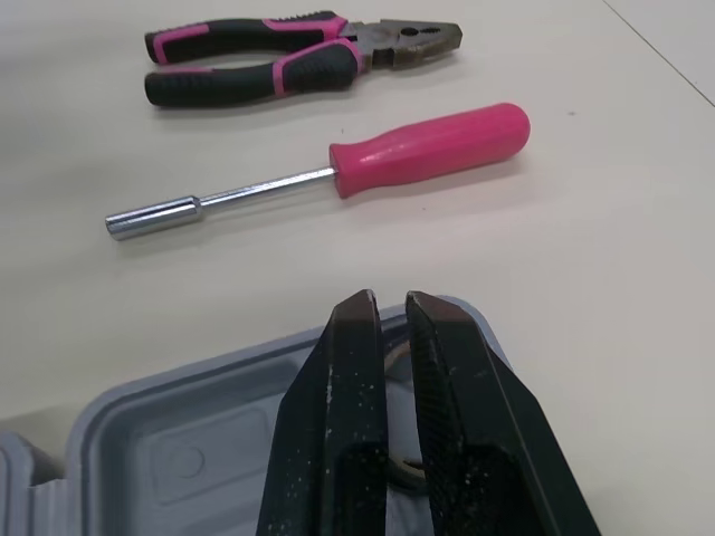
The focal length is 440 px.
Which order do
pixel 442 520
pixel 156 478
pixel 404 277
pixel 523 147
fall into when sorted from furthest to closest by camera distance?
pixel 523 147 > pixel 404 277 > pixel 156 478 > pixel 442 520

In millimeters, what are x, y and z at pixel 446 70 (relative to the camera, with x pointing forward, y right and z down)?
(227, 45, -104)

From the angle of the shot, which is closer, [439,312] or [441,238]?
[439,312]

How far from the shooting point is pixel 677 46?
0.828 ft

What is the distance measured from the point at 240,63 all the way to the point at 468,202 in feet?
0.44

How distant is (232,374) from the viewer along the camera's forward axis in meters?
0.13

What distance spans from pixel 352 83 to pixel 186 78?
7.8 cm

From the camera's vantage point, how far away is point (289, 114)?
0.20 meters

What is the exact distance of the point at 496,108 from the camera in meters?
0.18

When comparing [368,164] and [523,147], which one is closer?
[368,164]

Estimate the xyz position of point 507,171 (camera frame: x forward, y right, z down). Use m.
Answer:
(0.193, 0.066, -0.044)

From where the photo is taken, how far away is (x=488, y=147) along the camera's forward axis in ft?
0.59

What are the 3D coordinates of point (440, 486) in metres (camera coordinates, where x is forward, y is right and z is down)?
(0.068, 0.013, 0.034)

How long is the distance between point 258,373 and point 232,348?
2.3cm

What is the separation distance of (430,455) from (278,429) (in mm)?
28

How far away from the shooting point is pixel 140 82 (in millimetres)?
212

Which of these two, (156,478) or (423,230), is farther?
(423,230)

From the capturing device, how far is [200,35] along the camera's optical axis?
20.8 centimetres

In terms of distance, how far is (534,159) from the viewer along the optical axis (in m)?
0.20

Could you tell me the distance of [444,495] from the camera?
66 mm

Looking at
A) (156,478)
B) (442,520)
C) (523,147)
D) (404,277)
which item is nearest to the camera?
(442,520)

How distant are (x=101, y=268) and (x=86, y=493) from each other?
8.3 centimetres
